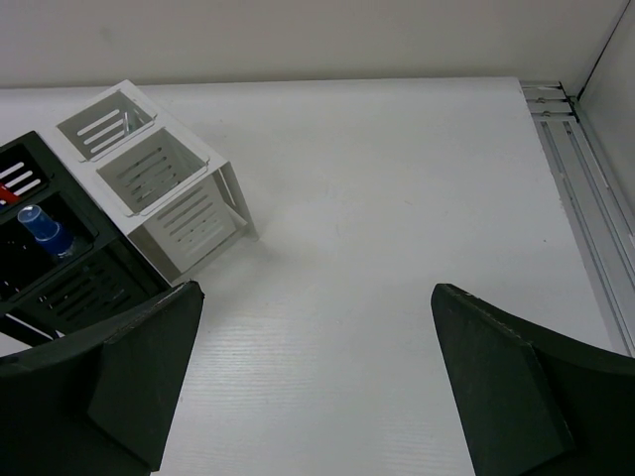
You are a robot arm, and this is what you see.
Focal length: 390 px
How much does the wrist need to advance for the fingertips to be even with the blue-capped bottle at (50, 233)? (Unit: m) That'd be 0.121 m.
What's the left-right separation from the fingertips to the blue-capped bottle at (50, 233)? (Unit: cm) That's 21.2 cm to the left.
